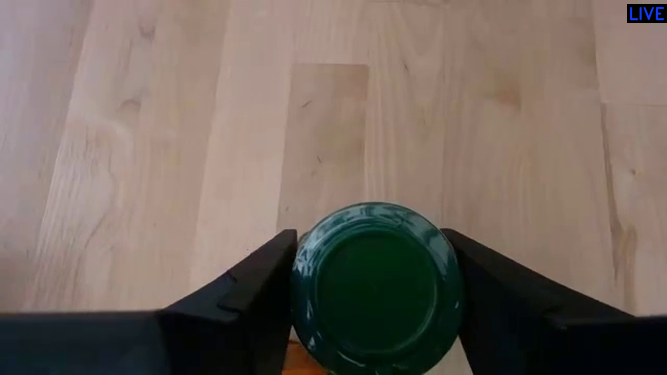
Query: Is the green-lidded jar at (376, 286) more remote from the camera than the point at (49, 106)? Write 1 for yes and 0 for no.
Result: 0
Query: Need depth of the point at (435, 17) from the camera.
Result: approximately 21.4 cm
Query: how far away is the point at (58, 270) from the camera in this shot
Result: approximately 19.1 cm
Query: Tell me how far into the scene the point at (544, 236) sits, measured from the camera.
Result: approximately 18.6 cm
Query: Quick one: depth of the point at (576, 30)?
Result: approximately 20.9 cm
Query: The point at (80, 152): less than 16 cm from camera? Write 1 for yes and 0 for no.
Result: 0
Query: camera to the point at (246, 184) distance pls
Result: approximately 19.7 cm
